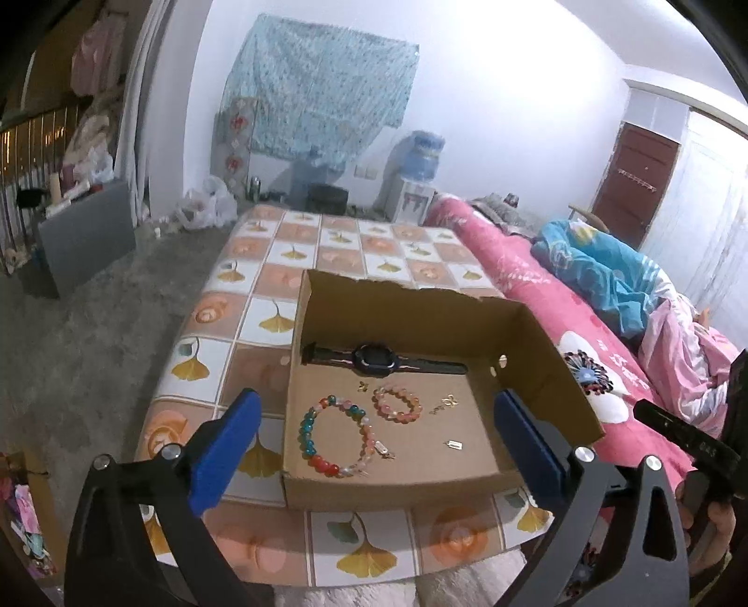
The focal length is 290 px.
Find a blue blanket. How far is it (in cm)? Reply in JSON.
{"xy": [601, 268], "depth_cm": 64.2}
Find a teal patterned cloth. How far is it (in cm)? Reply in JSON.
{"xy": [328, 87], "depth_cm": 156.5}
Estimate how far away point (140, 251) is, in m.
1.148
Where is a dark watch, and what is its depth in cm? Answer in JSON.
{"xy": [370, 359], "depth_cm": 35.8}
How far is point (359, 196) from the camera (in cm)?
217.1
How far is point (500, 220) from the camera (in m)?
0.921
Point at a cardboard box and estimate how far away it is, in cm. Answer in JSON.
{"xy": [341, 313], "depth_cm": 34.0}
